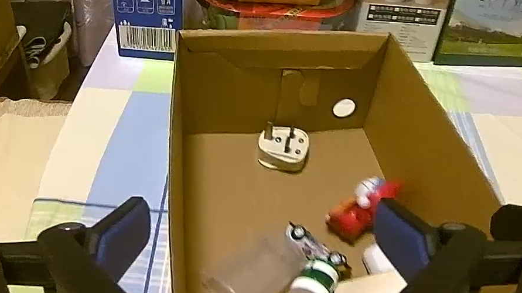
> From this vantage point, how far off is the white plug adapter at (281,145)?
44.0 cm
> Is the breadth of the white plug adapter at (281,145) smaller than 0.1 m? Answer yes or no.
Yes
